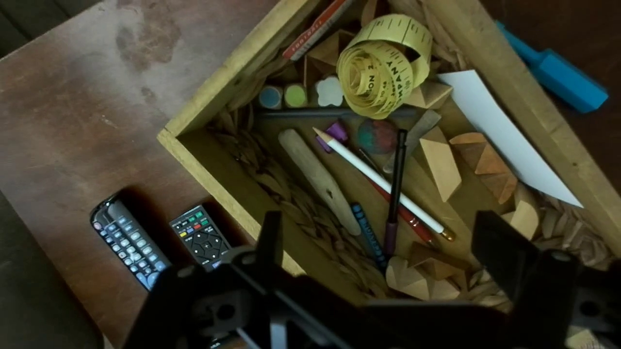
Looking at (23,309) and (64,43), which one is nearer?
(64,43)

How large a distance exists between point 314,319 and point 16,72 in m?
0.416

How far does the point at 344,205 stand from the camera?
33.8 centimetres

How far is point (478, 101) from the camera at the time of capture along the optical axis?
267mm

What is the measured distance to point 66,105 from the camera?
355mm

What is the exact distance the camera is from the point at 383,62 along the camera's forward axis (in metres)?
0.263

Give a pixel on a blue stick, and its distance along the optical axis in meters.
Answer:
[367, 230], 0.351 meters

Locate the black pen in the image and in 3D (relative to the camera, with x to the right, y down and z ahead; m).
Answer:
(398, 164), at (0.074, -0.011, 0.310)

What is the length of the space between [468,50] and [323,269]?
0.612 feet

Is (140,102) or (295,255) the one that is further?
(140,102)

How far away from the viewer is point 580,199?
24.7cm

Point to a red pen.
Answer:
(415, 225)

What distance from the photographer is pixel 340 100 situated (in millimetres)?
310

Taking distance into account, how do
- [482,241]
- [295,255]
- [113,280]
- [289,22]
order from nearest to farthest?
1. [482,241]
2. [289,22]
3. [295,255]
4. [113,280]

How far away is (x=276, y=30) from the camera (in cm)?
19.9

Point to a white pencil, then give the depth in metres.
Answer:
(358, 163), 0.322 metres

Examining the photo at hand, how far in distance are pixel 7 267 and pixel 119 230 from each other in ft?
0.638

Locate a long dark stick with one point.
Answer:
[311, 113]

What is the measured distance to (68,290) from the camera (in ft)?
1.596

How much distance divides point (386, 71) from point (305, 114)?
3.33 inches

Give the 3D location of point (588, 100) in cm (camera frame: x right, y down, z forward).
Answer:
(22.9, -6.5, 29.7)

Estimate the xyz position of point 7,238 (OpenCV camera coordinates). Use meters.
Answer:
(-0.387, 0.077, 0.450)
